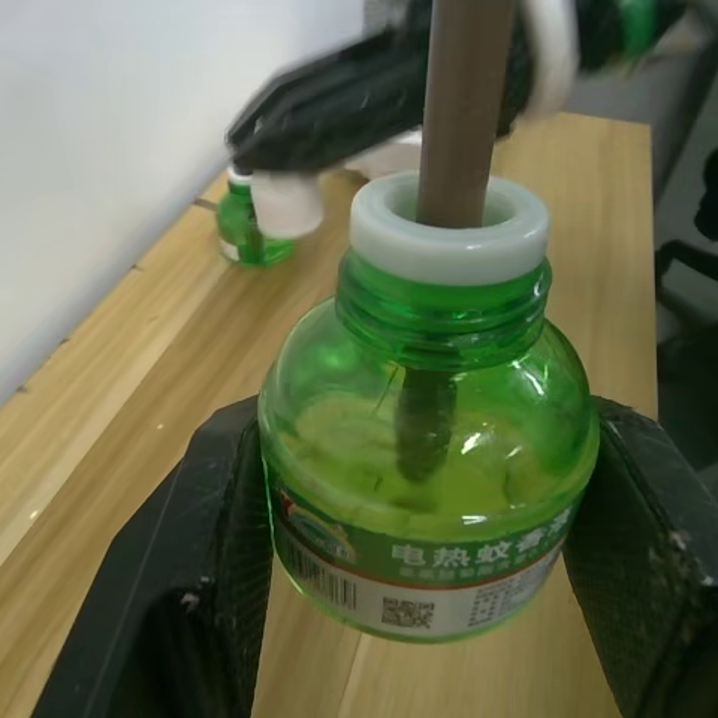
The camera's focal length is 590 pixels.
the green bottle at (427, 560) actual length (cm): 5.8
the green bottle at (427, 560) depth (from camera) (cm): 6.7
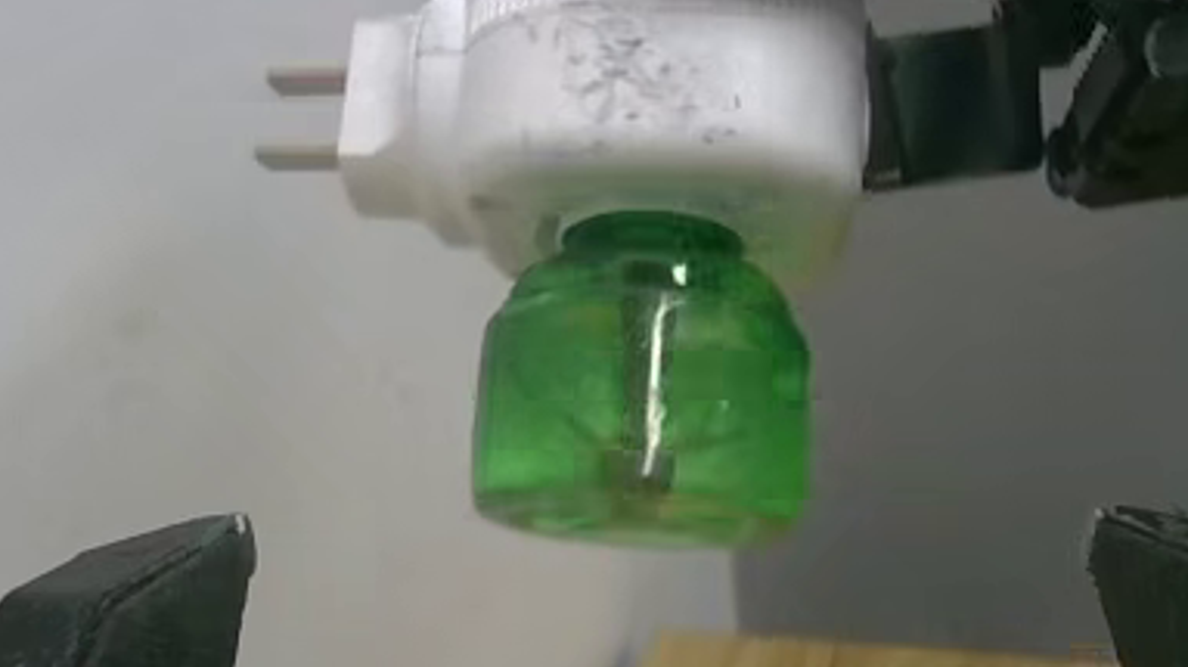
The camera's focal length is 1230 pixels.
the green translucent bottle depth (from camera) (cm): 12.7
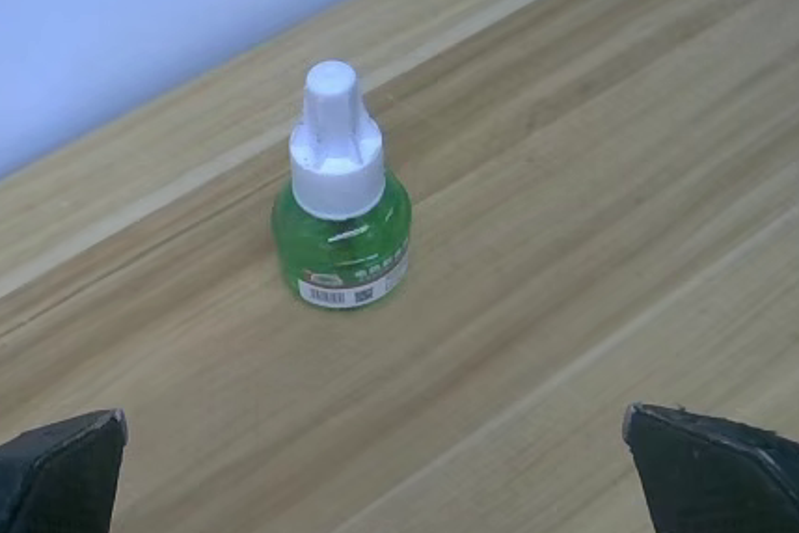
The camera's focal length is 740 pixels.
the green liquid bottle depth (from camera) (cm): 21.1
